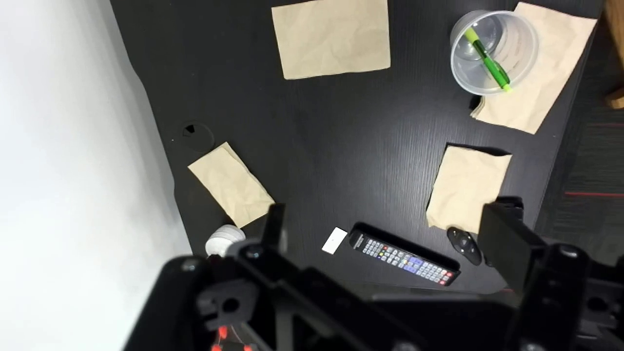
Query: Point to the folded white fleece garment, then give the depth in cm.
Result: Not found
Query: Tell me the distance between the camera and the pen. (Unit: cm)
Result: 43.3 centimetres
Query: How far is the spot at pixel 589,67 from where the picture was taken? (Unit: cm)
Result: 122.7 centimetres
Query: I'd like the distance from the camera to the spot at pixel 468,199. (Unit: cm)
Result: 62.1 centimetres
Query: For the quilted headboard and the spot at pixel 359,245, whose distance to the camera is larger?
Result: Can't see any quilted headboard
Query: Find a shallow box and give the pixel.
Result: No shallow box in view
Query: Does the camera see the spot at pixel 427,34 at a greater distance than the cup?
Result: Yes
